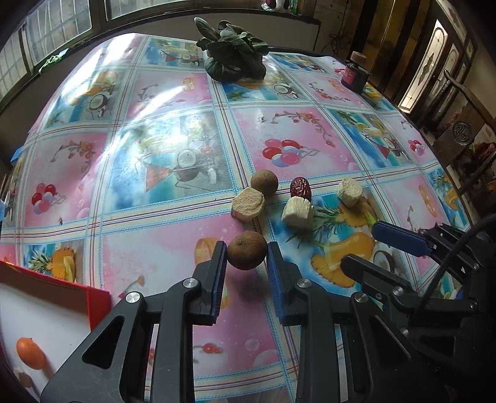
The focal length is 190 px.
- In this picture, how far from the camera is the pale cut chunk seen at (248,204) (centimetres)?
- 14 cm
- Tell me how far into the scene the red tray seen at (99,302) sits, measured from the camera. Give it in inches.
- 4 in
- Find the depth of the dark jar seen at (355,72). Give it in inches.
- 11 in
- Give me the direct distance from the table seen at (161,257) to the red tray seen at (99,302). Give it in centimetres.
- 6 cm
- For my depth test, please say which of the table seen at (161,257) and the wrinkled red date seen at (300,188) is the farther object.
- The wrinkled red date
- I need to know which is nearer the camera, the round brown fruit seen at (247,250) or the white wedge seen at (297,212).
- The round brown fruit
